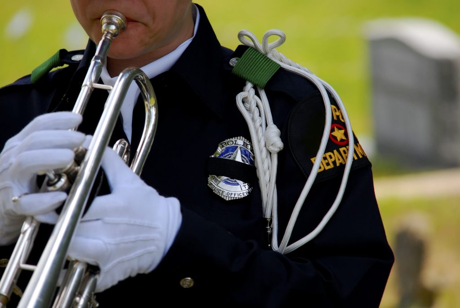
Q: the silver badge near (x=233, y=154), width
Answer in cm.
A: approximately 5.2 centimetres
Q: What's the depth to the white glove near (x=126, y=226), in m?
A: approximately 1.085 metres
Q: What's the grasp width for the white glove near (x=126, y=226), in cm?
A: approximately 9.7 centimetres
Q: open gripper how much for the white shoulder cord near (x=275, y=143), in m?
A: approximately 0.118 metres
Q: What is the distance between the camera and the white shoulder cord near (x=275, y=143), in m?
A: approximately 1.227 metres
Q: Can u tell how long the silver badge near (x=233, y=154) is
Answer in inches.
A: approximately 3.0 inches
